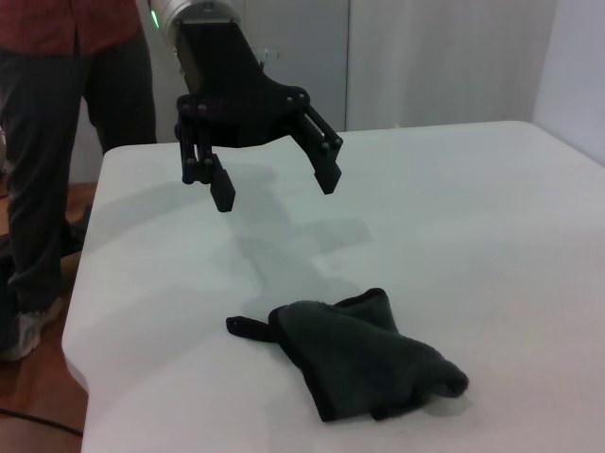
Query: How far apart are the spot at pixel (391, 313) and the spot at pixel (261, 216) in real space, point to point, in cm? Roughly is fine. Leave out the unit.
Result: 20
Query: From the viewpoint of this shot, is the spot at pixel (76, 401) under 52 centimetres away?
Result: no
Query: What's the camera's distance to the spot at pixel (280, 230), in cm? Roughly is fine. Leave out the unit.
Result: 54
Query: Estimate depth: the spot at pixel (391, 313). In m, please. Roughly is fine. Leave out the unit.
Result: 0.42
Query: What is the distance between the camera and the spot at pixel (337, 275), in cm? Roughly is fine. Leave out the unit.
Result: 48
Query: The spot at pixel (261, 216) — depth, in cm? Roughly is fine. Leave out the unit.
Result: 57
